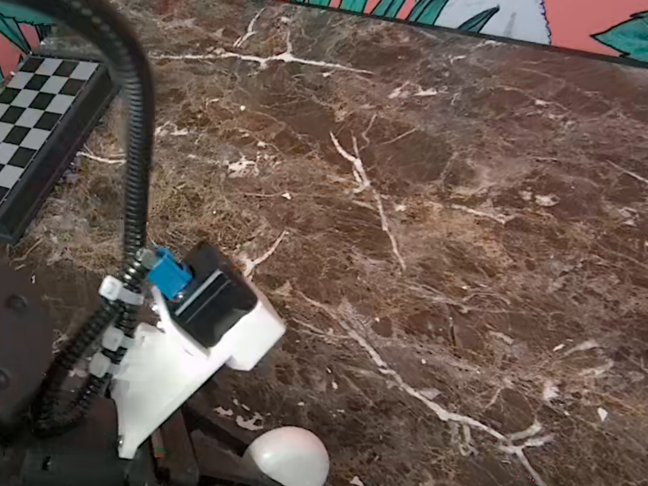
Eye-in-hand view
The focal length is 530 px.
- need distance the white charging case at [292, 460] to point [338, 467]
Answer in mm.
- 116 millimetres
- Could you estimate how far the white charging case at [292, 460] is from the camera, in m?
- 0.285 metres
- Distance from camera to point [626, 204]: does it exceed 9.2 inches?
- Yes
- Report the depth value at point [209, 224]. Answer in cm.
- 52.4 centimetres
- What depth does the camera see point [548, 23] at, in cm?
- 67.9 centimetres
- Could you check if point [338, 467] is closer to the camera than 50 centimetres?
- Yes
